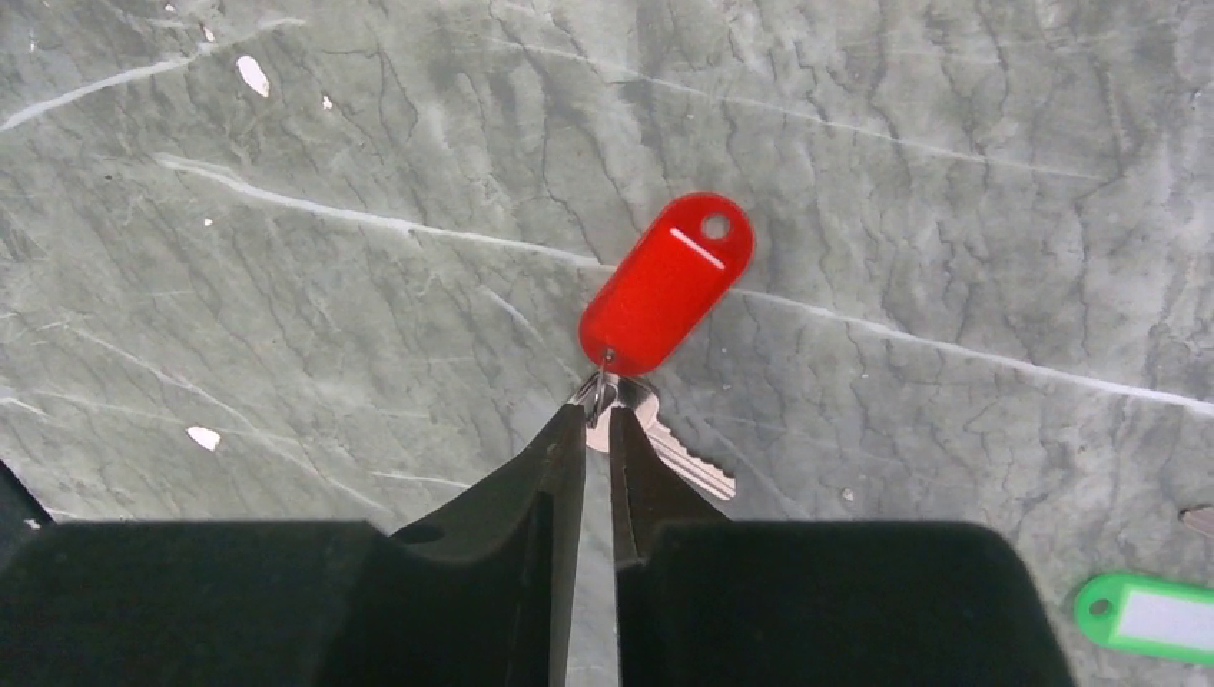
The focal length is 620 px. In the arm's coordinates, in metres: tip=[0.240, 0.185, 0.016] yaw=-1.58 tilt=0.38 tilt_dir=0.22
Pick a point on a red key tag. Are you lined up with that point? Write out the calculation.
Red key tag: at (689, 258)
Spot straight below the gripper: (598, 398)
Offset right in the picture ≈ 0.021 m
Offset up in the picture ≈ 0.040 m
Picture right, in the arm's axes = (cos(yaw), sin(yaw)) = (cos(-1.58), sin(-1.58)) = (-0.009, -1.000)
Picture up, in the arm's axes = (-sin(yaw), cos(yaw)) = (1.000, -0.009)
Move = offset right * picture right + offset up * picture up = 0.021 * (-0.009, -1.000) + 0.040 * (1.000, -0.009) = (0.040, -0.021) m
Goal = tip + move = (0.240, 0.185) + (0.040, -0.021) = (0.280, 0.164) m
Length of the move = sqrt(0.040^2 + (-0.021)^2) = 0.045 m
Lined up (within 0.02 m)? 0.045 >= 0.02, so no
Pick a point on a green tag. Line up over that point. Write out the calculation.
Green tag: at (1144, 614)
Spot straight below the gripper: (598, 398)
Offset right in the picture ≈ 0.152 m
Offset up in the picture ≈ -0.063 m
Picture right, in the arm's axes = (cos(yaw), sin(yaw)) = (cos(-1.58), sin(-1.58)) = (-0.009, -1.000)
Picture up, in the arm's axes = (-sin(yaw), cos(yaw)) = (1.000, -0.009)
Move = offset right * picture right + offset up * picture up = 0.152 * (-0.009, -1.000) + (-0.063) * (1.000, -0.009) = (-0.064, -0.151) m
Goal = tip + move = (0.240, 0.185) + (-0.064, -0.151) = (0.176, 0.034) m
Length of the move = sqrt((-0.064)^2 + (-0.151)^2) = 0.164 m
Lined up before the move (within 0.02 m)? 0.164 >= 0.02, so no
